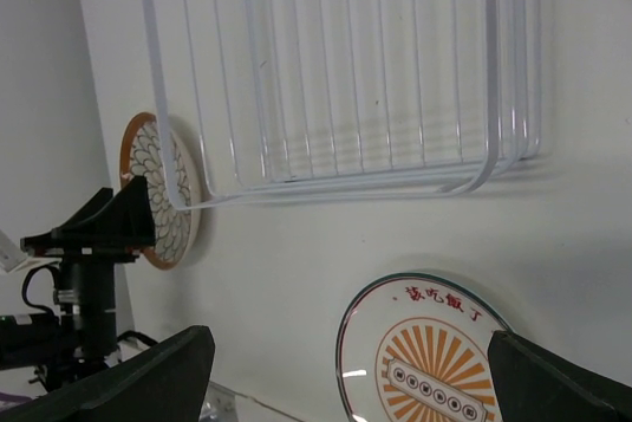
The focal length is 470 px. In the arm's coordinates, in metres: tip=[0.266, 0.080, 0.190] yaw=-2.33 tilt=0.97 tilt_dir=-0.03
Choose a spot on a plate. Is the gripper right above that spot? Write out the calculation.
Plate: pixel (414, 377)
Going straight down, the gripper lands at: (573, 262)
Gap right in the image ≈ -0.122 m
Gap up in the image ≈ -0.113 m
Image right, in the arm's axes = (cos(yaw), sin(yaw)) = (cos(-2.33), sin(-2.33)) = (-0.688, -0.725)
Image up, in the arm's axes = (-sin(yaw), cos(yaw)) = (0.725, -0.688)
Move = gap right · image right + gap up · image up = -0.122 · (-0.688, -0.725) + (-0.113) · (0.725, -0.688) = (0.002, 0.166) m
New position = tip + move = (0.266, 0.080) + (0.002, 0.166) = (0.268, 0.246) m
Distance to move = √(0.002² + 0.166²) = 0.166 m
Lined up (within 0.02 m)? 0.166 ≥ 0.02, so no
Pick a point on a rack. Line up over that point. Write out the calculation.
Rack: pixel (314, 91)
Going straight down, the gripper lands at: (573, 262)
Gap right in the image ≈ -0.233 m
Gap up in the image ≈ 0.131 m
Image right, in the arm's axes = (cos(yaw), sin(yaw)) = (cos(-2.33), sin(-2.33)) = (-0.688, -0.725)
Image up, in the arm's axes = (-sin(yaw), cos(yaw)) = (0.725, -0.688)
Move = gap right · image right + gap up · image up = -0.233 · (-0.688, -0.725) + 0.131 · (0.725, -0.688) = (0.255, 0.079) m
New position = tip + move = (0.266, 0.080) + (0.255, 0.079) = (0.521, 0.159) m
Distance to move = √(0.255² + 0.079²) = 0.267 m
Lined up to begin with (within 0.02 m)? 0.267 ≥ 0.02, so no
